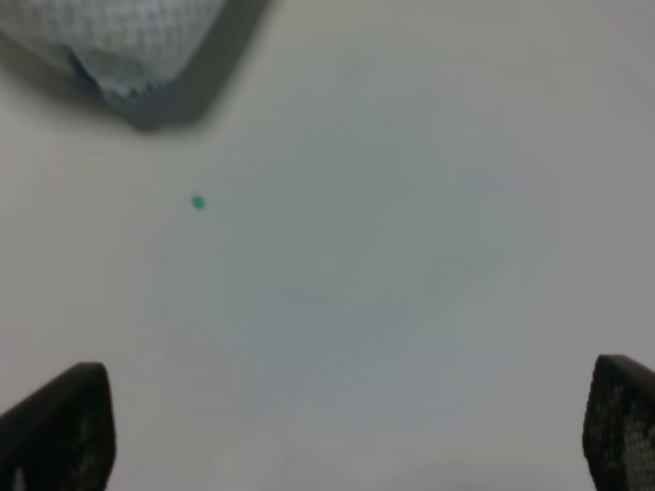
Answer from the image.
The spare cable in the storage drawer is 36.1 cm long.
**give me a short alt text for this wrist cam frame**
Open gripper over a mostly bare pale surface

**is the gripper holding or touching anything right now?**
no, nothing between the fingers

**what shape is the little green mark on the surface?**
roughly round dot

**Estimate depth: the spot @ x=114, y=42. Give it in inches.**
about 10.9 inches

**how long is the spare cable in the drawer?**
36.1 cm

